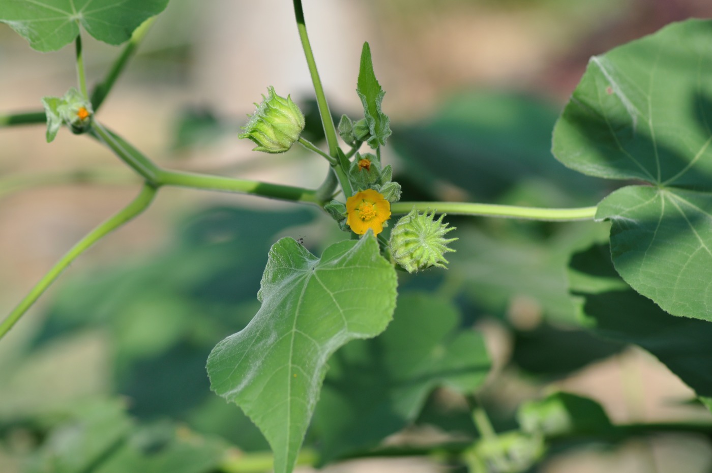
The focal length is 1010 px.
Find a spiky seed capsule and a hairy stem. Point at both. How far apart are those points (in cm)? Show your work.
Spiky seed capsule: at (274, 124), depth ≈ 30.2 cm
Hairy stem: at (498, 210), depth ≈ 30.9 cm
Offset in the image plane ≈ 7.2 cm
Depth offset = 30.9 − 30.2 = 0.7 cm
Distance = √(offset in the image plane² + depth offset²) = √(7.2² + 0.7²) = 7.2 cm
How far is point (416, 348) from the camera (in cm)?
42.3
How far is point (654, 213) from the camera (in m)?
0.32
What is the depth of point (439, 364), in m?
0.42
